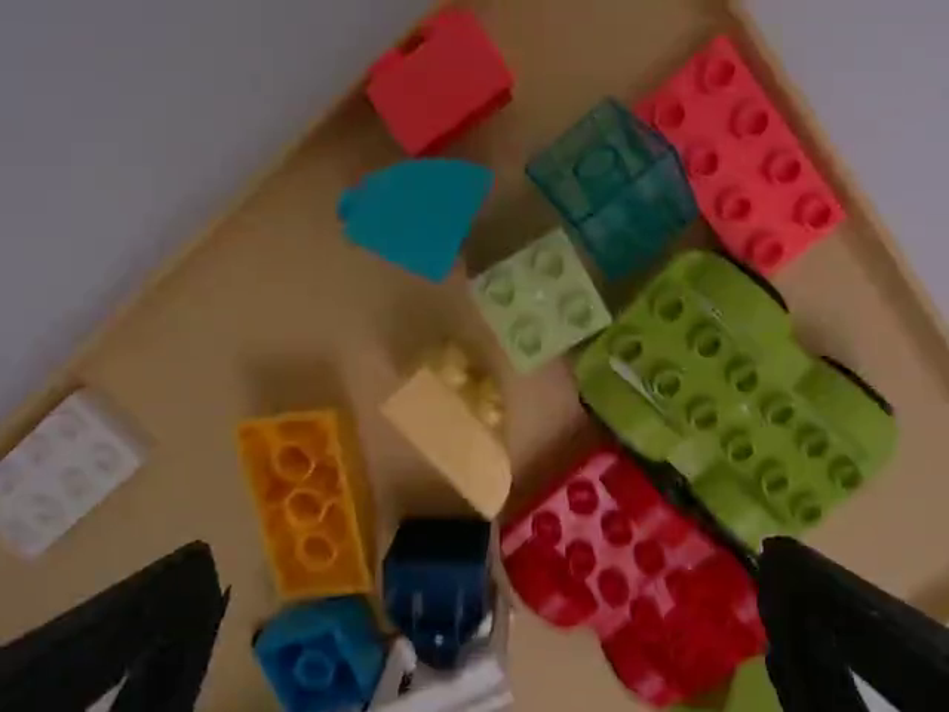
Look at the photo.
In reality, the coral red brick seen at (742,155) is 32 mm wide.
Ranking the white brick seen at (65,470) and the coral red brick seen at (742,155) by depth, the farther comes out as the white brick.
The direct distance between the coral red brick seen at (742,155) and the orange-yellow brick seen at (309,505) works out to 170 mm.
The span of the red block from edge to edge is 34 mm.
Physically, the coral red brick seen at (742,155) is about 65 mm in length.
